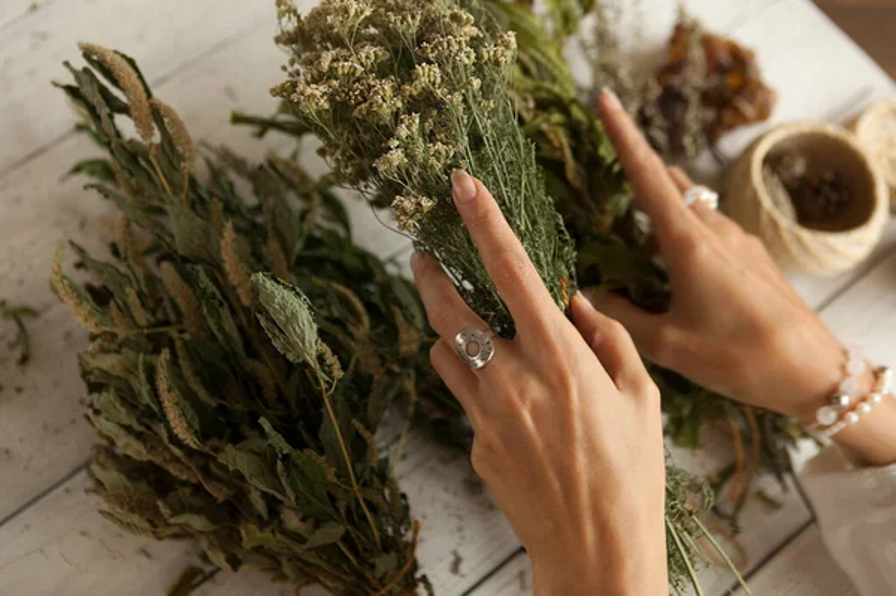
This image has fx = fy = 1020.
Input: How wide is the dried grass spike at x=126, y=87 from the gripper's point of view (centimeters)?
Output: ~1.0 cm
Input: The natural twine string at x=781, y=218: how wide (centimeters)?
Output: ~8.0 cm
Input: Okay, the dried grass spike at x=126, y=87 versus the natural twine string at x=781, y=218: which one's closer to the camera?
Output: The dried grass spike
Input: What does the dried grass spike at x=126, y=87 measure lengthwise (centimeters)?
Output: ~5.2 cm
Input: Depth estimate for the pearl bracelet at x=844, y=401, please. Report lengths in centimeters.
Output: ~53.1 cm
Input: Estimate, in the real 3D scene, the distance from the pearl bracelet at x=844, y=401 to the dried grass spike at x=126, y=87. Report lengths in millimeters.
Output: ~388 mm
